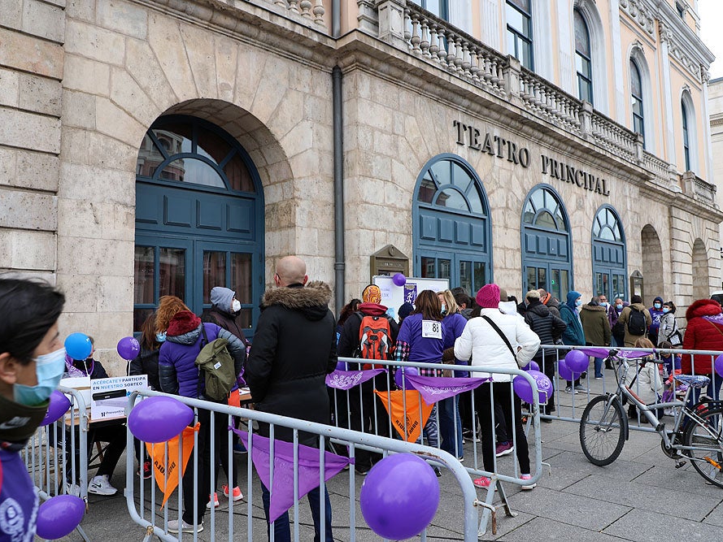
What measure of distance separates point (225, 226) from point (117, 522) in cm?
533

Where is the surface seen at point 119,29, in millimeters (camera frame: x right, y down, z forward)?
(-3141, -3131, 7173)

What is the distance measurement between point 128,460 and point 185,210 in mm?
5213

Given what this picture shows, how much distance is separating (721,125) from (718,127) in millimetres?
222

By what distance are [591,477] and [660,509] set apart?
2.87 ft

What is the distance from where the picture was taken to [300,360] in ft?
11.4

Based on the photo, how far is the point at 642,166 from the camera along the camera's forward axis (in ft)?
62.7

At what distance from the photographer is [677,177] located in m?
22.5

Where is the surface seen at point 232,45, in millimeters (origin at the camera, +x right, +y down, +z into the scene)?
(-1944, -3387, 8324)

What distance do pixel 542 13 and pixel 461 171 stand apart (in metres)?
6.60

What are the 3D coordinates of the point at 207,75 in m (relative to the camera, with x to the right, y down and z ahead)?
(-2.23, -2.84, 8.03)

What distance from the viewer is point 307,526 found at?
406 cm

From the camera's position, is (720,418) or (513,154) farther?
(513,154)

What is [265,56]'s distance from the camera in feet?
28.7

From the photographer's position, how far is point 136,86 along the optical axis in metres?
7.29

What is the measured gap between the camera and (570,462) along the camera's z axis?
5704 mm

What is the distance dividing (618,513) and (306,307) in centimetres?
299

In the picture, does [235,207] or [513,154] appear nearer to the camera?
[235,207]

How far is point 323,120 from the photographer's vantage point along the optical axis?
9.51 meters

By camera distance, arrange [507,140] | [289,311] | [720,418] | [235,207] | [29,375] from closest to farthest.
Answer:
[29,375] → [289,311] → [720,418] → [235,207] → [507,140]

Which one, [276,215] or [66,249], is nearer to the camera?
[66,249]

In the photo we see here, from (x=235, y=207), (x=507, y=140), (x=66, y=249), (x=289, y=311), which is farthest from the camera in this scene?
(x=507, y=140)

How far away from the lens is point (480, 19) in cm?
1293
